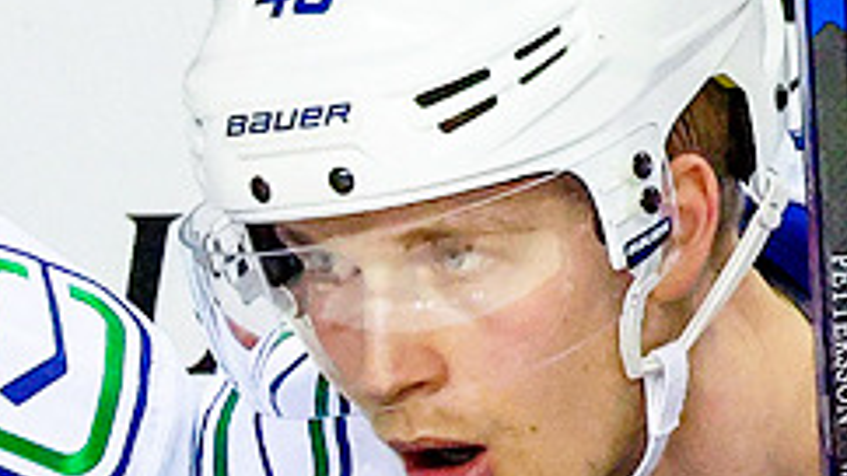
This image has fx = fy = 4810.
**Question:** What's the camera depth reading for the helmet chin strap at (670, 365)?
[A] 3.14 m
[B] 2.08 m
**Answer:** [B] 2.08 m

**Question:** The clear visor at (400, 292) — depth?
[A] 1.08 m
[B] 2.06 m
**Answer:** [B] 2.06 m

